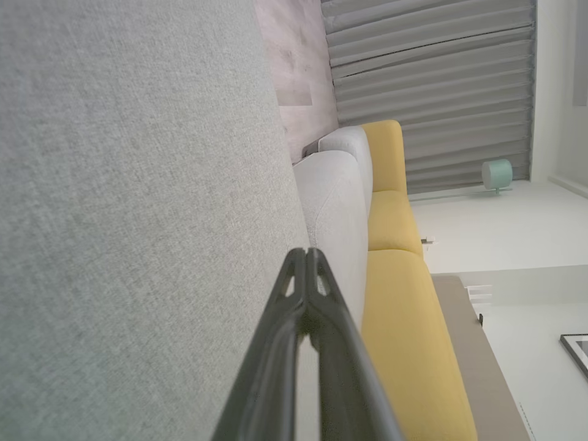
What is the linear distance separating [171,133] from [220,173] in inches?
1.80

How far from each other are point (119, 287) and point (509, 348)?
202.8 cm

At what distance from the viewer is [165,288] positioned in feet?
0.484

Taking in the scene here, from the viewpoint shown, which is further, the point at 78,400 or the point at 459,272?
the point at 459,272

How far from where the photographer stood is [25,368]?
0.302ft

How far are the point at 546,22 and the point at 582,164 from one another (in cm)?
139.5

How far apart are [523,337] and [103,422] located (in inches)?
83.62

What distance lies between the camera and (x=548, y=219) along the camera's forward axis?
7.559ft

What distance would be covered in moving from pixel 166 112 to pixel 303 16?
2552mm

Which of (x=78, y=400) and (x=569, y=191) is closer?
(x=78, y=400)

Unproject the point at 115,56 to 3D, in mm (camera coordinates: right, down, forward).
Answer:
(-82, -75, 139)

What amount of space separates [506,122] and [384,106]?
51.60 inches

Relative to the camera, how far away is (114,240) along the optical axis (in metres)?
0.126

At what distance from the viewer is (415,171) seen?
139.23 inches

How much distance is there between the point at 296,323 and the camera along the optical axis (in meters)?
0.073

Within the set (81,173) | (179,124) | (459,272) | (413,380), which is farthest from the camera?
(459,272)

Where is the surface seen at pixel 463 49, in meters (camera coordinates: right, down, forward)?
(1.727, -1.739, 2.999)

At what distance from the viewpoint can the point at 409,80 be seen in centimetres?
321.9

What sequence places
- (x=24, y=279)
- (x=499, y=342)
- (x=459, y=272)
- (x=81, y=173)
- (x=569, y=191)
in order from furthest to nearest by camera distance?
(x=569, y=191), (x=459, y=272), (x=499, y=342), (x=81, y=173), (x=24, y=279)

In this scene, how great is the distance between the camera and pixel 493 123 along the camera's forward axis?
3.157 metres

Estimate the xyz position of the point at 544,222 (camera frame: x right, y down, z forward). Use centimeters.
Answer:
(198.7, 1.4, 226.1)

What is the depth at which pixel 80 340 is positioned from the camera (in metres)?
0.109

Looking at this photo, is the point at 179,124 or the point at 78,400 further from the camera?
the point at 179,124
